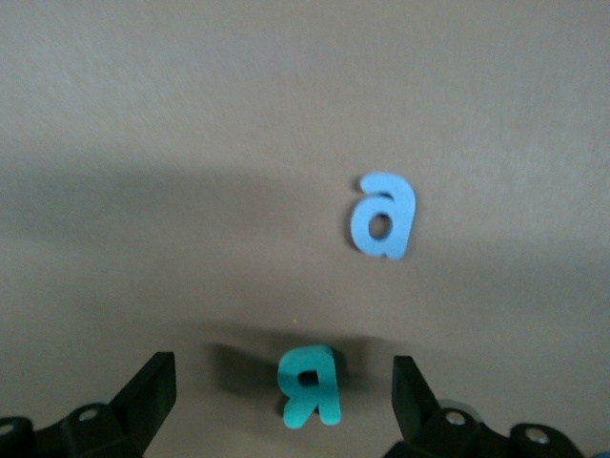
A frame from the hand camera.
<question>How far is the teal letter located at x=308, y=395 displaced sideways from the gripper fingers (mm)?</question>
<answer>Right 11 millimeters.</answer>
